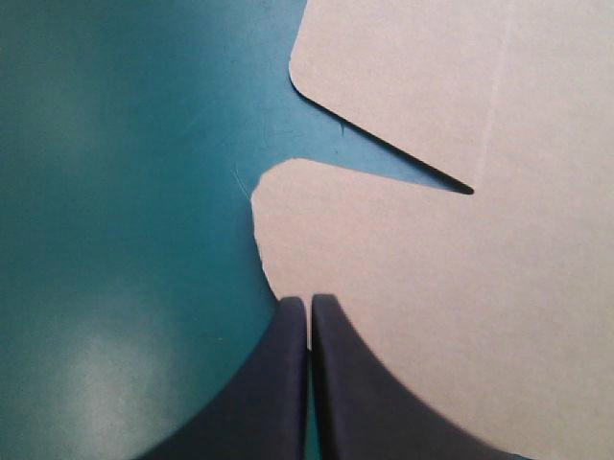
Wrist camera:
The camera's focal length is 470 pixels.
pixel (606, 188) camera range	21 centimetres
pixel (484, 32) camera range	23 centimetres
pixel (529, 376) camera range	19 centimetres
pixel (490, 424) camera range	19 centimetres
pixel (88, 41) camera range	23 centimetres
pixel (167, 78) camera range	22 centimetres
